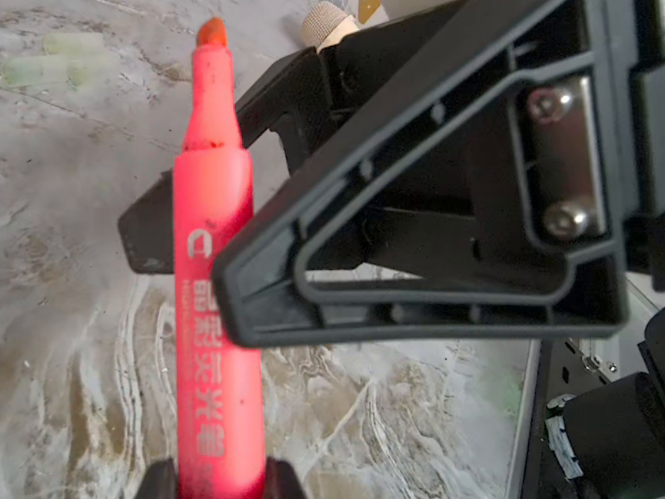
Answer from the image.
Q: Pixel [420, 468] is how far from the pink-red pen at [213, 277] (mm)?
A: About 262 mm.
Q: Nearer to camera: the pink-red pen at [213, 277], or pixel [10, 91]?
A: The pink-red pen at [213, 277].
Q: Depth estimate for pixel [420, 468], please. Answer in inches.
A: About 12.4 in.
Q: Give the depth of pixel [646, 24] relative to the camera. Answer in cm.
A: About 11.4 cm.
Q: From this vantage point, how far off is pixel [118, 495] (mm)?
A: About 201 mm.
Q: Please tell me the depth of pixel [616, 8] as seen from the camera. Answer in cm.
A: About 10.7 cm.
